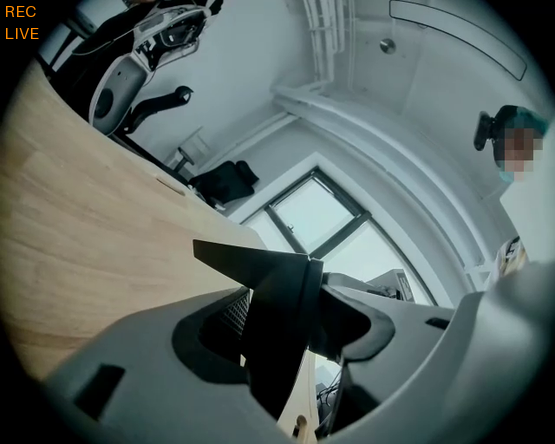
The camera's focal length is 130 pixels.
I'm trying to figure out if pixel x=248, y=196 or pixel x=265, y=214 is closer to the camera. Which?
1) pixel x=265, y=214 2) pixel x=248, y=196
2
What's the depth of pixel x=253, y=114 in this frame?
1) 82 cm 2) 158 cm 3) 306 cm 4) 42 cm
2
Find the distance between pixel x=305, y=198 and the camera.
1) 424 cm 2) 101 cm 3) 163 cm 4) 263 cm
3
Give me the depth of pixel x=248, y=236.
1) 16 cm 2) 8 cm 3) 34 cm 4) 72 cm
4
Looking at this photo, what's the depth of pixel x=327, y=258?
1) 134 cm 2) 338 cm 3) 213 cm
1
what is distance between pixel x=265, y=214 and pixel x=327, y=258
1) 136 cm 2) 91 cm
2
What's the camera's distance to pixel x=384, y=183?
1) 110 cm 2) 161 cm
1
